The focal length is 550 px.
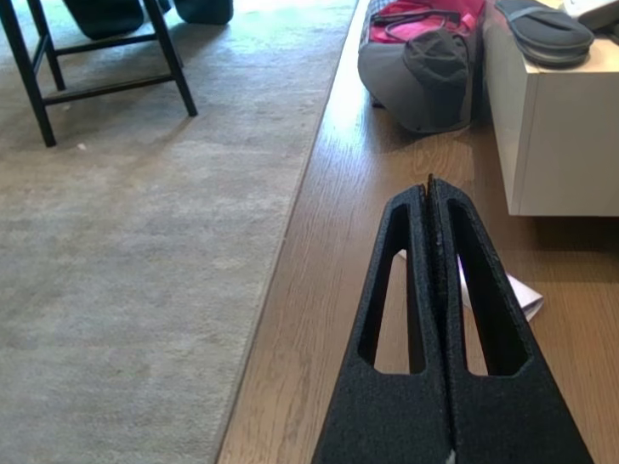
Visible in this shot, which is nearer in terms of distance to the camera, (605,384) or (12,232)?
(605,384)

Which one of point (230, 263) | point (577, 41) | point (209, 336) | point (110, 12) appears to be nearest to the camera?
point (577, 41)

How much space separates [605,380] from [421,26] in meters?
1.181

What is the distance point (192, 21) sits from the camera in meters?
2.246

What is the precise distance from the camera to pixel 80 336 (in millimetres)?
1071

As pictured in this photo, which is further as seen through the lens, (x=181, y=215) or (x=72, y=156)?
(x=72, y=156)

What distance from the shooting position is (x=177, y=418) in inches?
35.93

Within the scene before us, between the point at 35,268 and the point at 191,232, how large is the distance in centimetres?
32.4

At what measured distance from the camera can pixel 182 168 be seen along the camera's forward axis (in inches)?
57.56

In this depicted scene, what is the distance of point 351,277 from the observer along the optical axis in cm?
109.0

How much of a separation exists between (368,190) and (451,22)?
2.182 feet

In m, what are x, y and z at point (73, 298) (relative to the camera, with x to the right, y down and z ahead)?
(-0.461, 0.130, 1.151)

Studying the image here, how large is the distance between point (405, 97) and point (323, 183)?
0.302 m

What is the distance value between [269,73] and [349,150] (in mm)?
555

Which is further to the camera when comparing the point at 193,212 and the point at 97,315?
the point at 193,212

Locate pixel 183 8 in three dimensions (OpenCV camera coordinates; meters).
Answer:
(-0.493, -0.879, 2.218)

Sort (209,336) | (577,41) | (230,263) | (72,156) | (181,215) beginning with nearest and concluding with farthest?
(577,41), (209,336), (230,263), (181,215), (72,156)

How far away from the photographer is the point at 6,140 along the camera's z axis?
1671 millimetres

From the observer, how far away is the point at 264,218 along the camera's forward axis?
1.265 metres

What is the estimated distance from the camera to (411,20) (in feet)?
5.503

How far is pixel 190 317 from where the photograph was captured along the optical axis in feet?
3.508

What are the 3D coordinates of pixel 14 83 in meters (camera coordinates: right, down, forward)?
(-0.981, -0.500, 1.965)

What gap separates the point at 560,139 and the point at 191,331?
744mm
